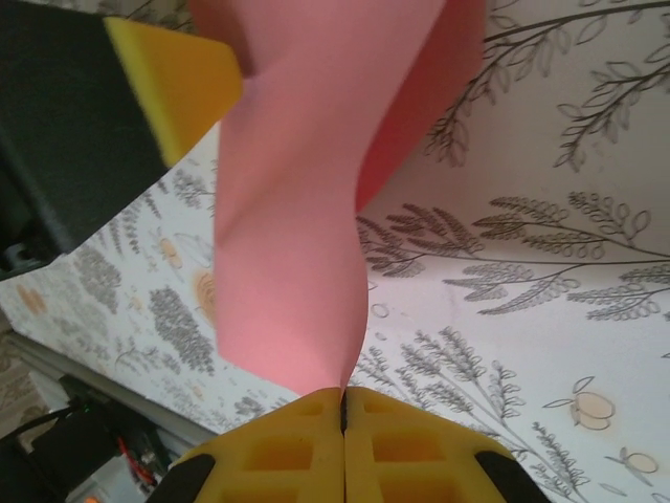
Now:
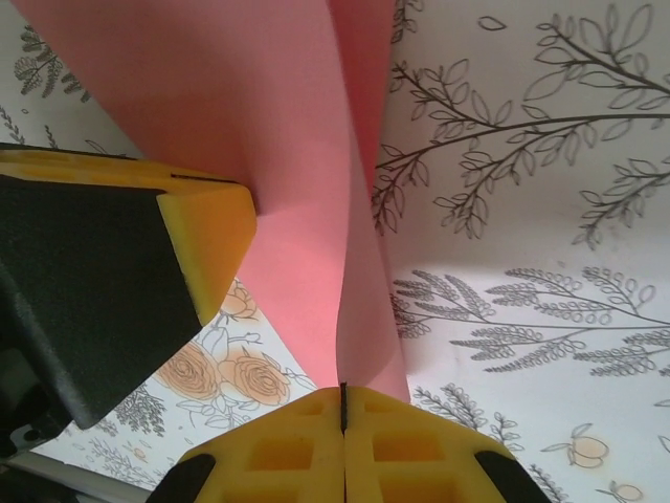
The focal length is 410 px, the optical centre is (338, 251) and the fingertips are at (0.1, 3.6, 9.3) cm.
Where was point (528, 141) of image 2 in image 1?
[500, 55]
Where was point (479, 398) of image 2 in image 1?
[477, 344]
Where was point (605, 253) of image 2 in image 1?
[591, 174]
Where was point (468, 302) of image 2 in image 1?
[457, 236]
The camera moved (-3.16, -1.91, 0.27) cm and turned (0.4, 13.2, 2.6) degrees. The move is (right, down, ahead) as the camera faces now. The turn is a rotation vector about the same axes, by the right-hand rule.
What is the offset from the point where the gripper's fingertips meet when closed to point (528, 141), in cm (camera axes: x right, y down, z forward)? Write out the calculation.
In image 1: (500, 55)
Lens distortion: small
Corrected for the turn = (500, 55) rotated by (-0.4, -13.2, -2.6) degrees = (390, 65)
Shift in x = 390 − 528 = -138 px
Pixels from centre = 390 − 338 = 52 px
Depth = (focal length × move right − pixels from centre × move ahead) / shift = (410 × (-3.16) − 52 × 0.27) / (-138) = (-1295.6 − 14.04) / (-138) = -1309.64 / (-138) = 9.5 cm
Right of the camera = (x − centre x) × depth / focal length = (528 − 338) × 9.5 / 410 = 4.4 cm
Down from the camera = (y − centre y) × depth / focal length = (141 − 251) × 9.5 / 410 = -2.5 cm
Offset = (right, down, depth) − fingertips = (4.4, -2.5, 9.5) − (0.1, 3.6, 9.3) = (4.3, -6.1, 0.2) cm
If I closed now, would that point be between the fingertips? no
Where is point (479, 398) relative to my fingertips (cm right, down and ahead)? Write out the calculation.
In image 1: (477, 344)
Lens distortion: small
Corrected for the turn = (477, 344) rotated by (-0.4, -13.2, -2.6) degrees = (382, 338)
Shift in x = 382 − 479 = -97 px
Pixels from centre = 382 − 338 = 44 px
Depth = (focal length × move right − pixels from centre × move ahead) / shift = (410 × (-3.16) − 44 × 0.27) / (-97) = (-1295.6 − 11.88) / (-97) = -1307.48 / (-97) = 13.5 cm
Right of the camera = (x − centre x) × depth / focal length = (479 − 338) × 13.5 / 410 = 4.6 cm
Down from the camera = (y − centre y) × depth / focal length = (398 − 251) × 13.5 / 410 = 4.8 cm
Offset = (right, down, depth) − fingertips = (4.6, 4.8, 13.5) − (0.1, 3.6, 9.3) = (4.5, 1.2, 4.2) cm
If I closed now, would that point be between the fingertips? no
